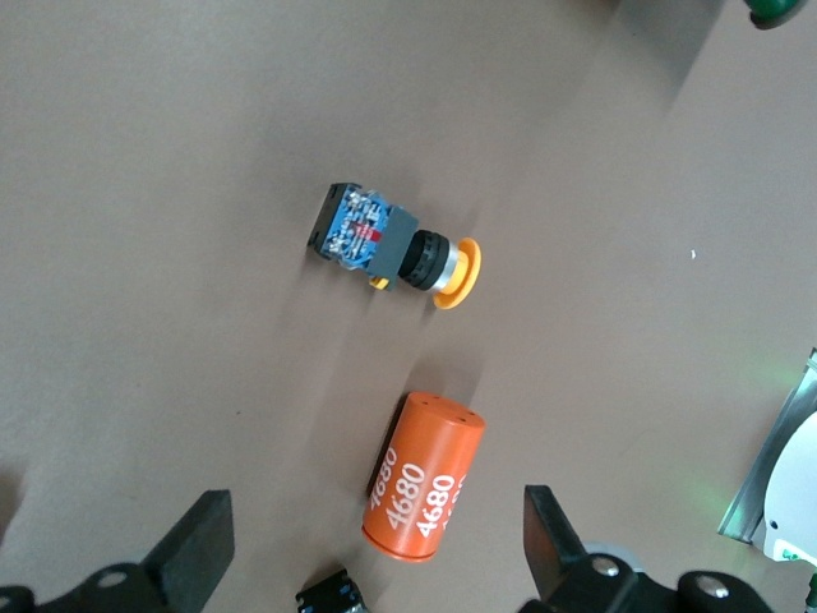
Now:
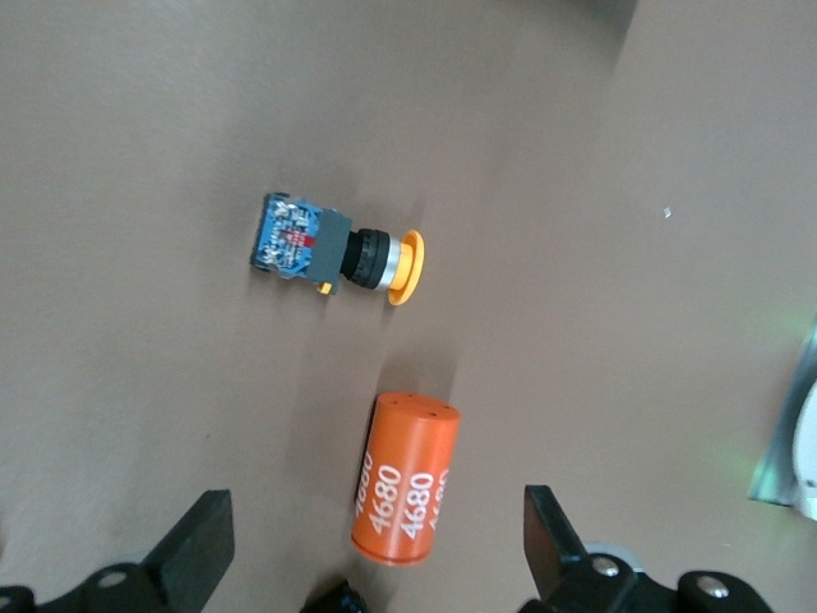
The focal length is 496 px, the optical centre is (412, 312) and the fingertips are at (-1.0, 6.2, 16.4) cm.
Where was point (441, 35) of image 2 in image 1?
[521, 51]
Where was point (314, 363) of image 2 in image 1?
[351, 354]
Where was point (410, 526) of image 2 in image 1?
[425, 525]
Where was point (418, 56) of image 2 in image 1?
[496, 69]
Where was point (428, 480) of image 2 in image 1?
[449, 483]
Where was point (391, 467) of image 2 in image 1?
[416, 466]
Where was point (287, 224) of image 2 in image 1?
[358, 216]
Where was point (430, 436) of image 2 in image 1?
[456, 440]
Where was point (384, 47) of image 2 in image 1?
[468, 55]
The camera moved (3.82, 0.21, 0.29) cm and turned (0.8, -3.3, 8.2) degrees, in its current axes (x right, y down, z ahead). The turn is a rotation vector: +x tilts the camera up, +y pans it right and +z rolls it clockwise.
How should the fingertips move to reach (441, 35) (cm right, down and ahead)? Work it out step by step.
Same point in image 1: (521, 51)
Lens distortion: small
Corrected for the turn = (521, 51) rotated by (-0.8, 3.3, -8.2) degrees = (512, 42)
Shift in x = 512 - 441 = 71 px
Pixels from centre = 512 - 412 = 100 px
Depth = (focal length * move right - pixels from centre * move ahead) / shift = (496 * 3.82 - 100 * 0.29) / 71 = (1894.72 - 29) / 71 = 1865.72 / 71 = 26.3 cm
Right of the camera ≈ 1.5 cm
Down from the camera ≈ -14.9 cm
Offset = (right, down, depth) - fingertips = (1.5, -14.9, 26.3) - (-1.0, 6.2, 16.4) = (2.5, -21.1, 9.9) cm
Would the fingertips close on that exact spot? no
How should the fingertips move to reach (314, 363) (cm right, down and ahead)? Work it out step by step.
Same point in image 1: (351, 354)
Lens distortion: small
Corrected for the turn = (351, 354) rotated by (-0.8, 3.3, -8.2) degrees = (387, 367)
Shift in x = 387 - 314 = 73 px
Pixels from centre = 387 - 412 = -25 px
Depth = (focal length * move right - pixels from centre * move ahead) / shift = (496 * 3.82 - (-25) * 0.29) / 73 = (1894.72 - (-7.25)) / 73 = 1901.97 / 73 = 26.1 cm
Right of the camera = (x - centre x) * depth / focal length = (314 - 412) * 26.1 / 496 = -5.2 cm
Down from the camera = (y - centre y) * depth / focal length = (363 - 312) * 26.1 / 496 = 2.7 cm
Offset = (right, down, depth) - fingertips = (-5.2, 2.7, 26.1) - (-1.0, 6.2, 16.4) = (-4.2, -3.5, 9.7) cm
Would the fingertips close on that exact spot? no
